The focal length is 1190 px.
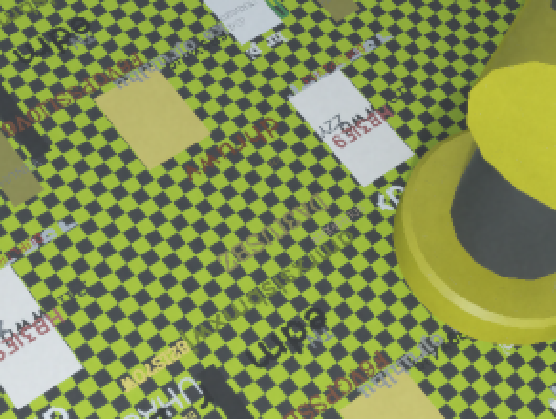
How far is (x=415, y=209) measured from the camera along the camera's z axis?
2.273 feet

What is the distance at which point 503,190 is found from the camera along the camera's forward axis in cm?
61.9

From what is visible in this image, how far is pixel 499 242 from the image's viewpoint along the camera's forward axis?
652 mm

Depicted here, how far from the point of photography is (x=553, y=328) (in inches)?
26.66

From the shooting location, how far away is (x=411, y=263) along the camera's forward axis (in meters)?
0.688

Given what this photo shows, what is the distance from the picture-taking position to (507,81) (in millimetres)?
520

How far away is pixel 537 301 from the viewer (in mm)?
675
